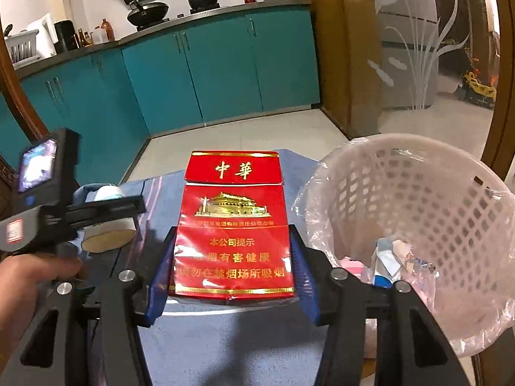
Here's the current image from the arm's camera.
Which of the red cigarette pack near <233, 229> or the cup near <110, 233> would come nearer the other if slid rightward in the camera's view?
the cup
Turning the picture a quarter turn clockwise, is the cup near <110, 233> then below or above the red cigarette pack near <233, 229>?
above
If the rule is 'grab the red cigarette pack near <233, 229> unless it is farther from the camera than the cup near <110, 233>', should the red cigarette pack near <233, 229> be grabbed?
yes
